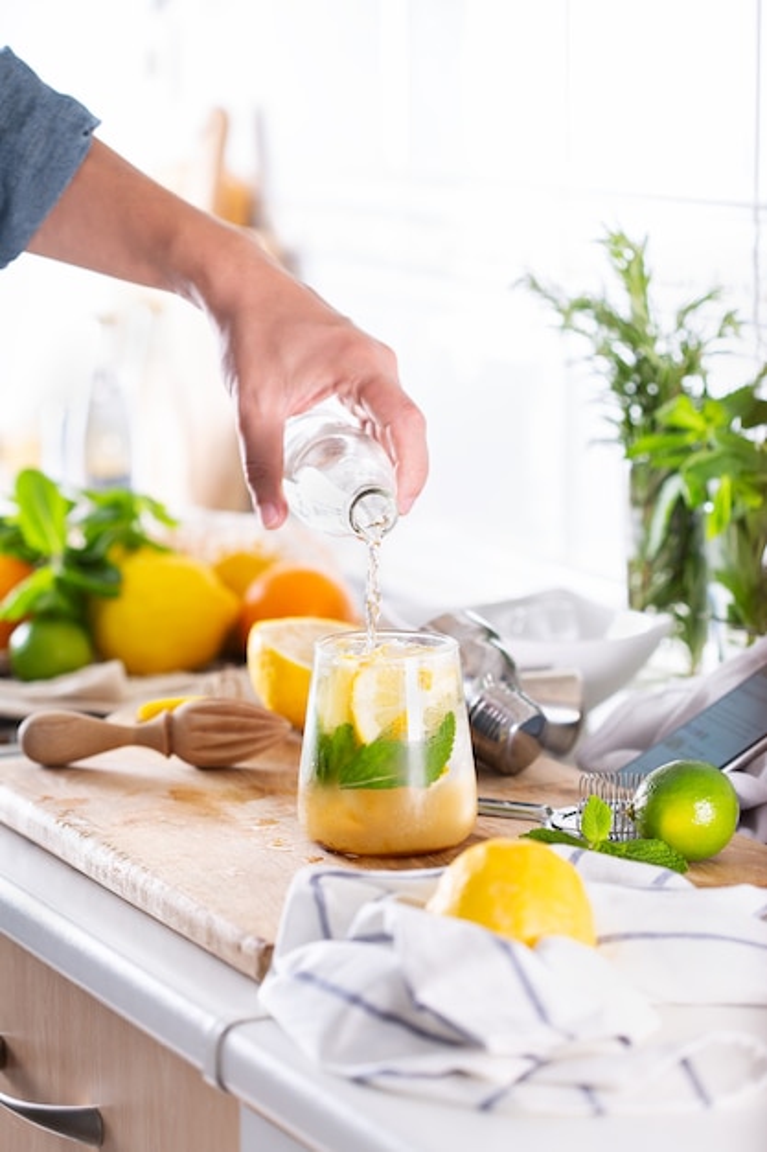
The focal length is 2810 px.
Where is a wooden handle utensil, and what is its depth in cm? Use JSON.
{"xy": [160, 733], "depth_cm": 154.9}
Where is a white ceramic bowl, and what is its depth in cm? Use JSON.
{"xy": [576, 637], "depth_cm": 174.9}
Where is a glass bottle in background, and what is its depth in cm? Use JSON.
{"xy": [107, 418], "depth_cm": 236.6}
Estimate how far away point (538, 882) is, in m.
1.208
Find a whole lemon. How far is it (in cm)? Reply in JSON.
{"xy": [515, 891], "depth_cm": 120.4}
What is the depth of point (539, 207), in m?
2.016
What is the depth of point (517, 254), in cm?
205.0
